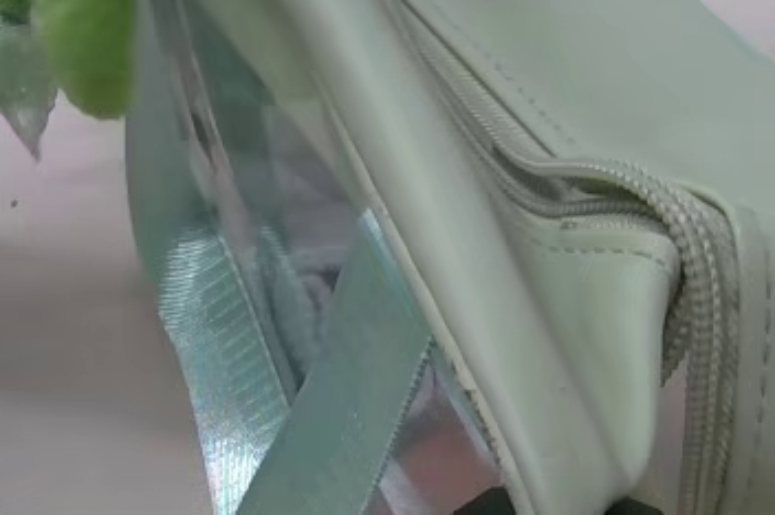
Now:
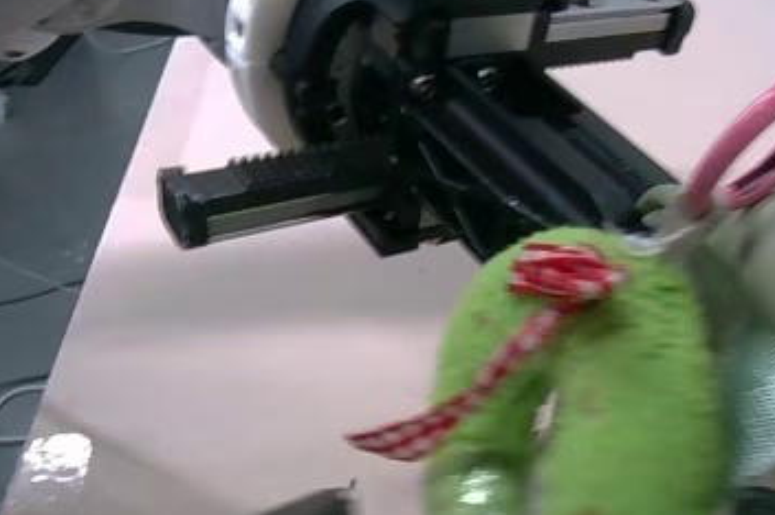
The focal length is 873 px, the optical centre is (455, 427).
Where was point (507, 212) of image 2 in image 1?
out of view
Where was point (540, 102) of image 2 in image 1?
out of view
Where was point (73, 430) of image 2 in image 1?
out of view
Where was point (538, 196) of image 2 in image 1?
out of view
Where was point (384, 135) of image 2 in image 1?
out of view
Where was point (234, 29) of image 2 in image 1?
out of view
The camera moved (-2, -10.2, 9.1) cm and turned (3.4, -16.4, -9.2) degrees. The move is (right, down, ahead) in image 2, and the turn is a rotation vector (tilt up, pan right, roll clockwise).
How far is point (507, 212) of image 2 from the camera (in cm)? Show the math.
Same point in image 1: out of view, so can't triangulate
Estimated depth ~ 14.7 cm
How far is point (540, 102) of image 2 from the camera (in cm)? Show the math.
Same point in image 1: out of view, so can't triangulate
Estimated depth ~ 15.9 cm
